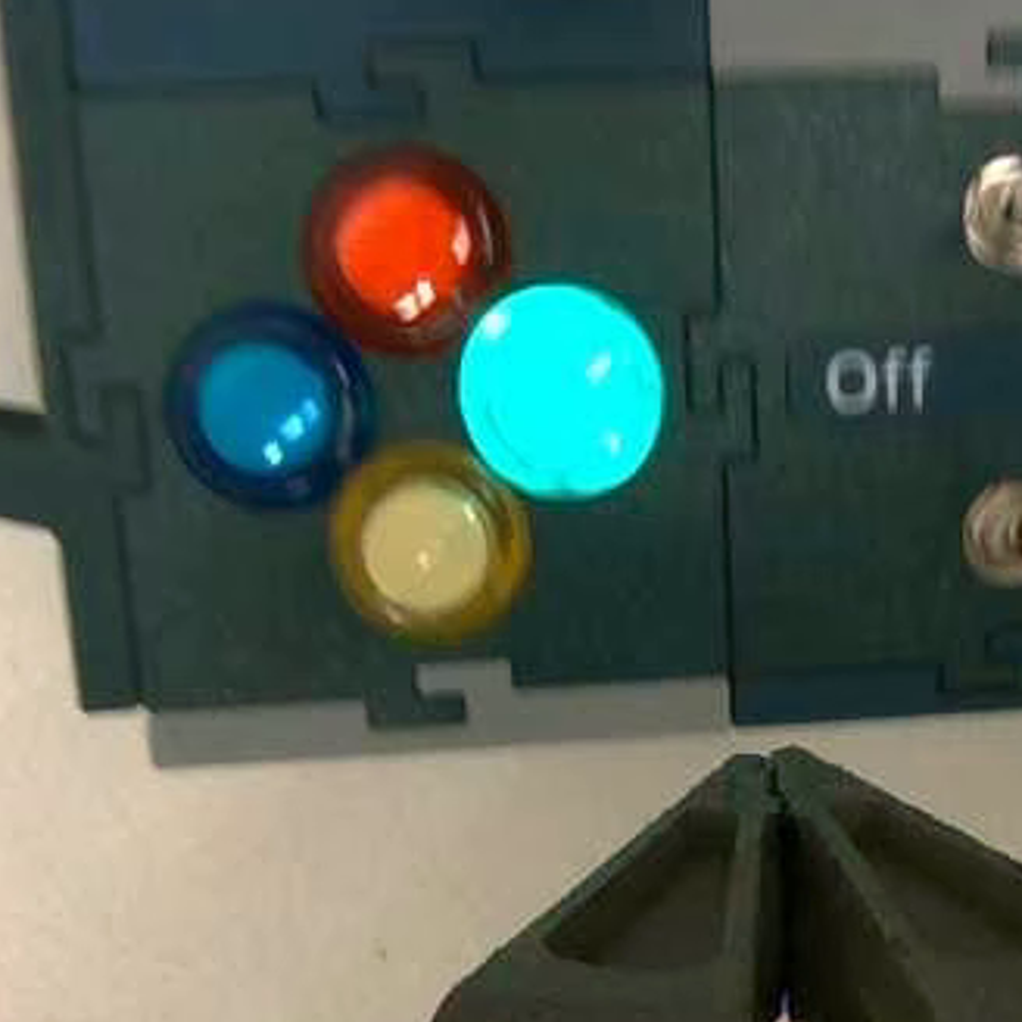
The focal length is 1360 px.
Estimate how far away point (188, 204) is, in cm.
21.1
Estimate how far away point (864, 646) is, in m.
0.24
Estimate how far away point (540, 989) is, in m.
0.08
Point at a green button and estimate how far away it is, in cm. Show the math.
Location: (565, 391)
Edge pixels: (560, 281), (560, 500)
Size in pixels = 500 - 281 = 219 px
True size ≈ 3.5 cm
Depth = focal length · true size / size in pixels = 1360 · 3.5 / 219 = 21.7 cm
